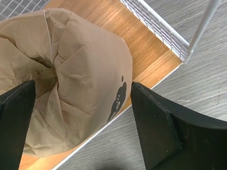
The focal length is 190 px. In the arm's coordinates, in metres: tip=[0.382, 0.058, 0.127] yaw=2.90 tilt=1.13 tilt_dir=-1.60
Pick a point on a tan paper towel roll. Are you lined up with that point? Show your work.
Tan paper towel roll: pixel (84, 60)
Going straight down, the gripper lands at: (81, 86)
Error right in the image ≈ 0.013 m
Error up in the image ≈ 0.015 m
Image right, in the arm's axes = (cos(yaw), sin(yaw)) = (cos(2.90), sin(2.90)) = (-0.971, 0.239)
Image up, in the arm's axes = (-sin(yaw), cos(yaw)) = (-0.239, -0.971)
Move = error right · image right + error up · image up = 0.013 · (-0.971, 0.239) + 0.015 · (-0.239, -0.971) = (-0.016, -0.011) m
New position = tip + move = (0.382, 0.058) + (-0.016, -0.011) = (0.366, 0.047) m
Length of the move = √((-0.016)² + (-0.011)²) = 0.019 m
Lined up (within 0.02 m)? 0.019 < 0.02, so yes
